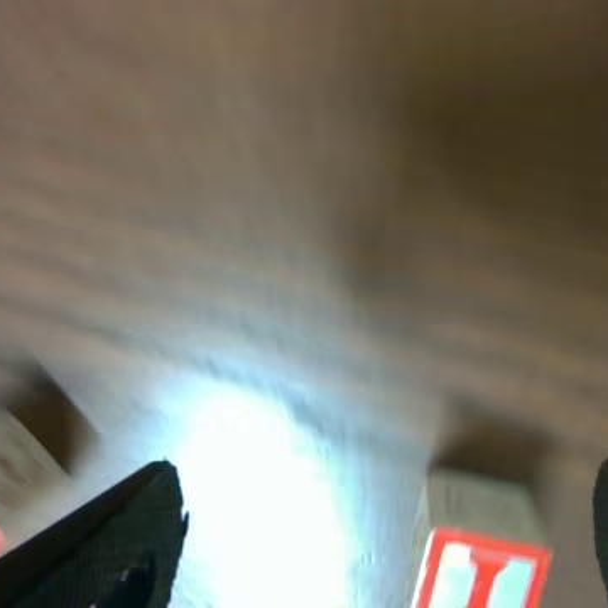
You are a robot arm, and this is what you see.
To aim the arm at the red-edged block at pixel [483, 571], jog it 1.0 inches to the right and 1.8 inches down.
